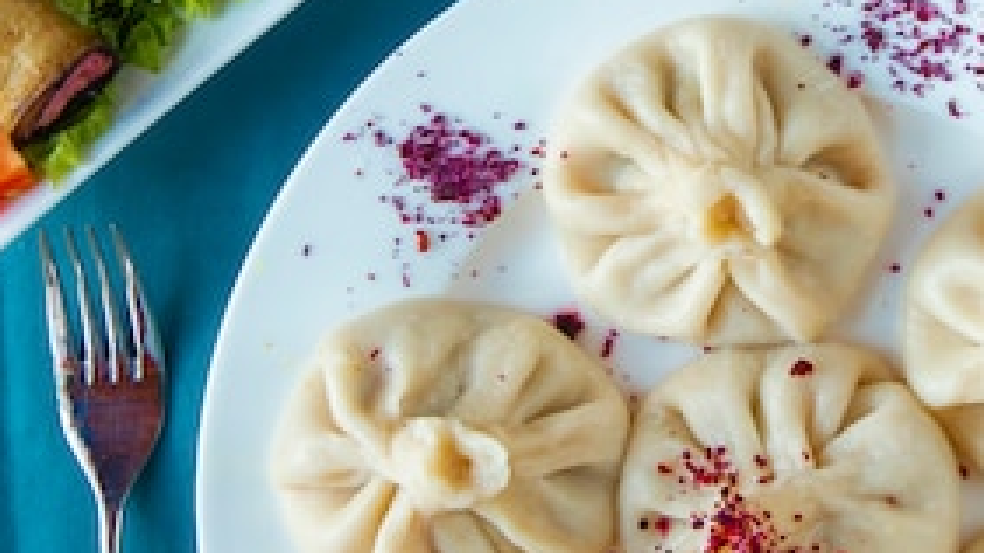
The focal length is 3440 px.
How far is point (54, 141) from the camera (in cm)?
78.5
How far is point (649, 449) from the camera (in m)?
0.786
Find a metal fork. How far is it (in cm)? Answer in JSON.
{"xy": [110, 467], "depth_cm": 80.0}
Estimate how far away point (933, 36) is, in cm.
78.8
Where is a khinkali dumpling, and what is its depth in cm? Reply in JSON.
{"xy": [449, 463], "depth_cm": 76.5}
